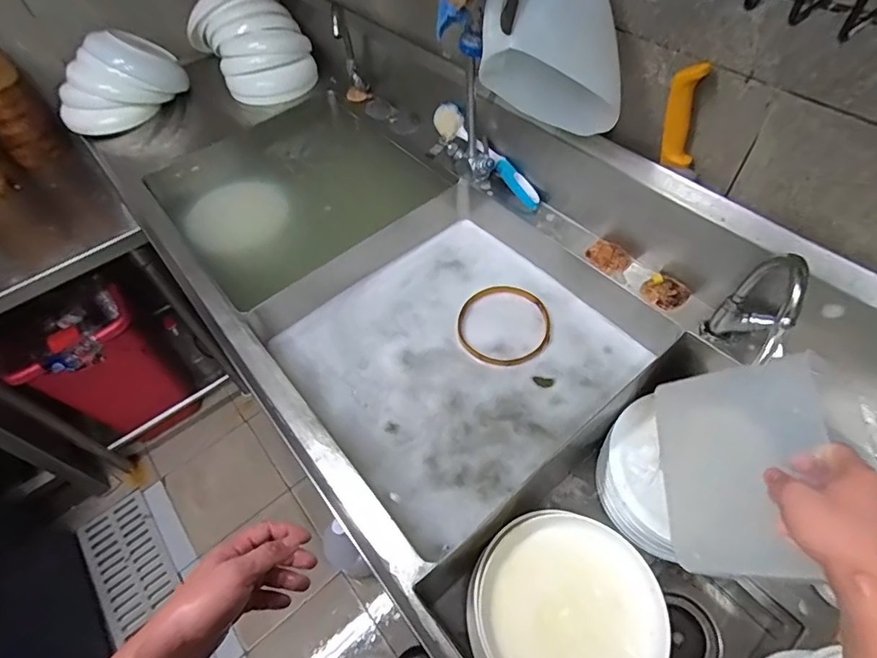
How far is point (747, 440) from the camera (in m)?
0.508
